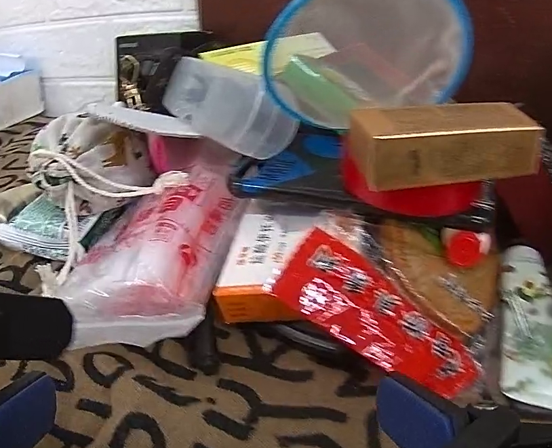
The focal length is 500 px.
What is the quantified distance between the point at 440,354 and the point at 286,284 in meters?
0.070

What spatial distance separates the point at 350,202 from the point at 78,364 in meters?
0.150

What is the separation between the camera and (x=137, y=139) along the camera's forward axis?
1.010ft

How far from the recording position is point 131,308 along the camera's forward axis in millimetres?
217

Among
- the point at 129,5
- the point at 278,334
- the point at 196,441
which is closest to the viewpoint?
the point at 196,441

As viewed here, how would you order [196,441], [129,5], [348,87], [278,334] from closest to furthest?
[196,441] → [348,87] → [278,334] → [129,5]

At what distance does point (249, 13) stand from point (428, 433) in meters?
0.438

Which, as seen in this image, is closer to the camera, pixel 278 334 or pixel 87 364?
pixel 87 364

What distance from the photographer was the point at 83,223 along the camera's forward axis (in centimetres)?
28.2

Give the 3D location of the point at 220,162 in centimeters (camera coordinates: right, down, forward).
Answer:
(-3.2, -3.7, 29.8)

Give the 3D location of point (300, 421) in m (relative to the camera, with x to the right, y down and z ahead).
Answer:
(0.011, 0.078, 0.192)

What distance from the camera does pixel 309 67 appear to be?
202 millimetres

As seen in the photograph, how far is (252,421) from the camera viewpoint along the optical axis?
19.3 centimetres

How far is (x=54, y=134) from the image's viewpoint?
29.2cm

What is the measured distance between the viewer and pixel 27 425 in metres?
0.099

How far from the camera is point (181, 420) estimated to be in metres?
0.179

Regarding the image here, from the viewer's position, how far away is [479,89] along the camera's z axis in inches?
16.30

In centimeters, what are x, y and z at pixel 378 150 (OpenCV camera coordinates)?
(4.0, -2.9, 19.5)

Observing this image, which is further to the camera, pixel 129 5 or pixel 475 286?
pixel 129 5

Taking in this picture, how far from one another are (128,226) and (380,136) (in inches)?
5.72

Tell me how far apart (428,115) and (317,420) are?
13.4 cm

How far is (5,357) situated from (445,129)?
17.7 centimetres

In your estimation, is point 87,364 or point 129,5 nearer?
point 87,364
